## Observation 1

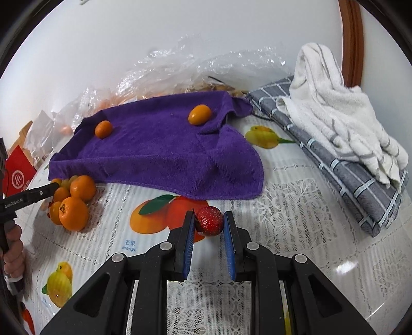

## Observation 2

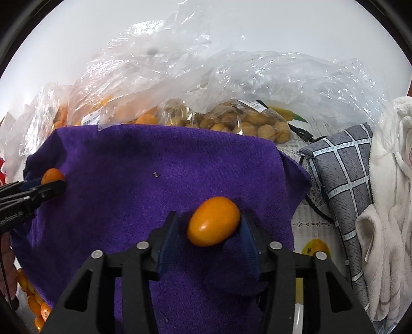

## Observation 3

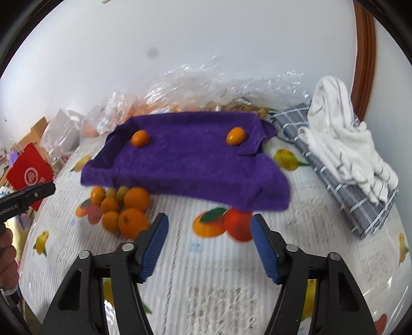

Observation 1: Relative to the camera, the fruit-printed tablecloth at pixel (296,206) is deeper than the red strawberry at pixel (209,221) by 0.03m.
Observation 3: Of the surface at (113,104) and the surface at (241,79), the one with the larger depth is the surface at (113,104).
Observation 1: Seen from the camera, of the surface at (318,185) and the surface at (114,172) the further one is the surface at (114,172).
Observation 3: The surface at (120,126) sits 0.33m from the camera.
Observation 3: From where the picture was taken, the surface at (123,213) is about 0.19m away.
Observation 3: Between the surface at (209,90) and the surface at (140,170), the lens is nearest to the surface at (140,170).
